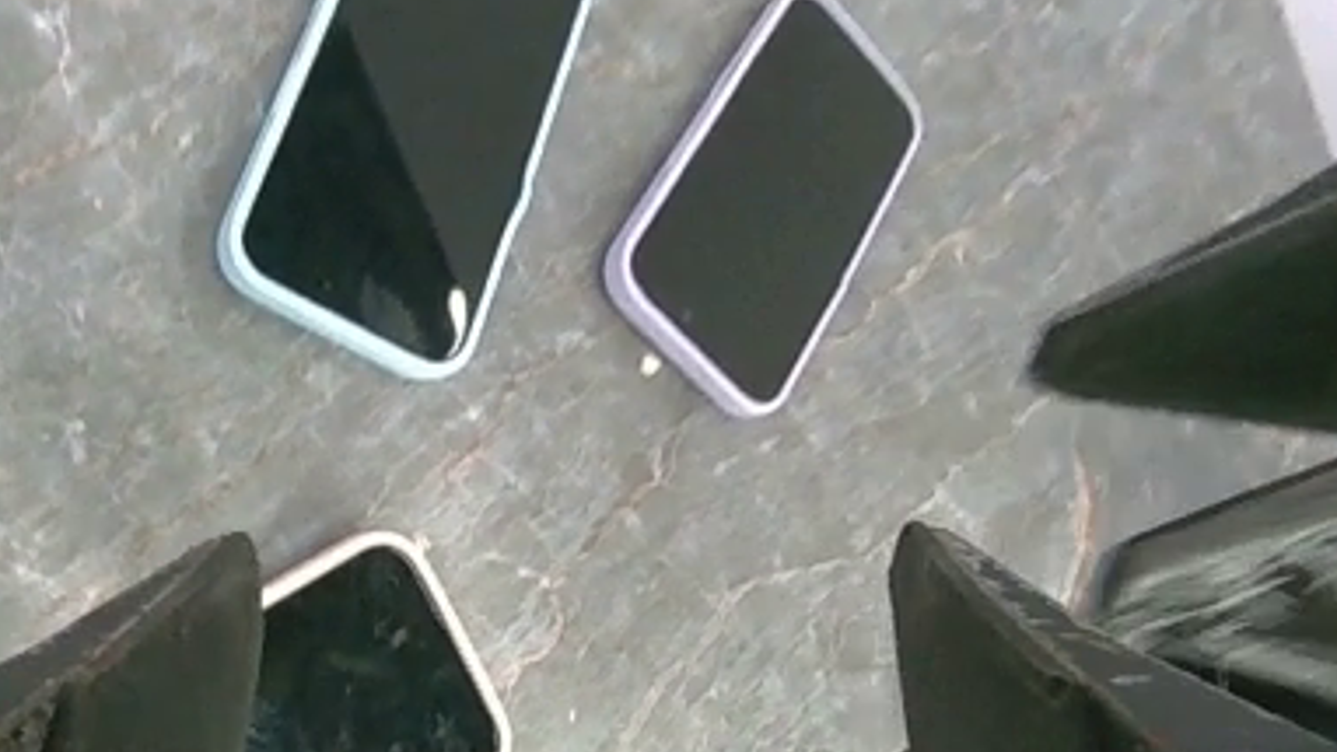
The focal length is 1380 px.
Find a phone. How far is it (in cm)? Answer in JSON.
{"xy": [404, 131], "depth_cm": 38.0}
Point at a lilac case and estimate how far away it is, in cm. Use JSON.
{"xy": [652, 323], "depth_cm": 42.0}
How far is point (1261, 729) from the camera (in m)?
0.093
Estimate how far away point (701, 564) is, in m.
0.425
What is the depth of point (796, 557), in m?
0.447
